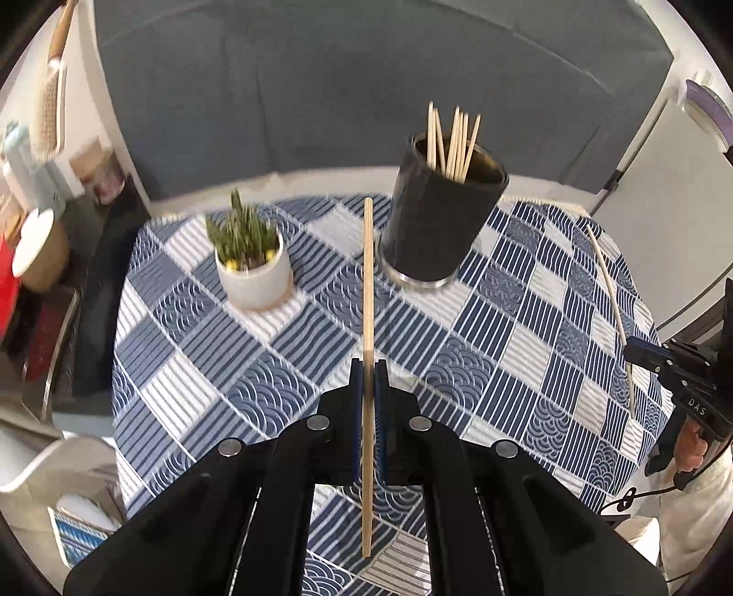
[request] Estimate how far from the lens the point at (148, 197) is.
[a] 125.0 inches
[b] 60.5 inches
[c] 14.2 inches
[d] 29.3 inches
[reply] c
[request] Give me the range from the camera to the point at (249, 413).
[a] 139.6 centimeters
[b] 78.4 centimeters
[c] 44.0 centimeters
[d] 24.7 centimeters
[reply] d
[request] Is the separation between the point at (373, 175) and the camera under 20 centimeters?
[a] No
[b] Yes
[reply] a
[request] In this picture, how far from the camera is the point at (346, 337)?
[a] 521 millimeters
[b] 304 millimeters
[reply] b
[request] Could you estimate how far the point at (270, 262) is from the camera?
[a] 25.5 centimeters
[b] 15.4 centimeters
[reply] a
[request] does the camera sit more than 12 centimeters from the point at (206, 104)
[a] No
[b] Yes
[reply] b
